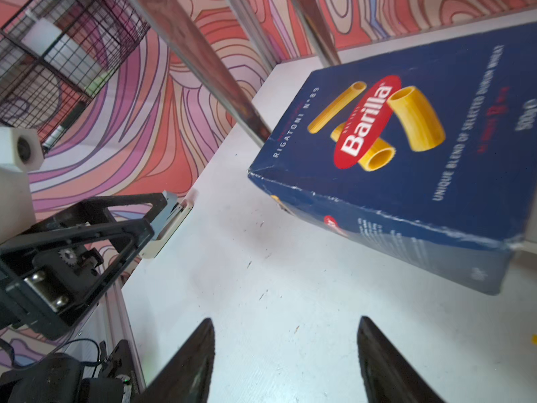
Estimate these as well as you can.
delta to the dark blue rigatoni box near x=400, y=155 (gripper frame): Right: 8 centimetres; up: 5 centimetres; forward: 8 centimetres
